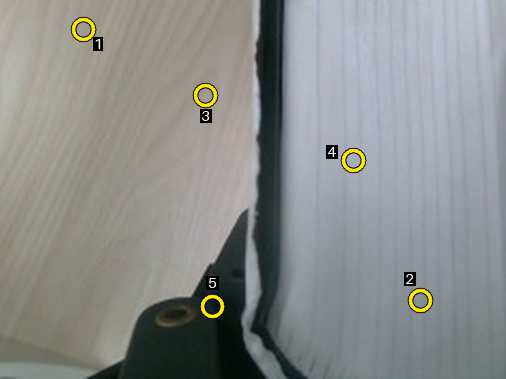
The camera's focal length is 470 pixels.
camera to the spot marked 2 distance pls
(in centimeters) About 6.9cm
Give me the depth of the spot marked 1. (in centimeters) About 32.8cm
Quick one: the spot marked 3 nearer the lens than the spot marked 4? No
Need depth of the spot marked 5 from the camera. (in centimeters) About 7.7cm
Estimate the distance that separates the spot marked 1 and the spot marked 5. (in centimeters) About 29.8cm
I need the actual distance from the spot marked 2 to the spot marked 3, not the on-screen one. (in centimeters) About 25.1cm
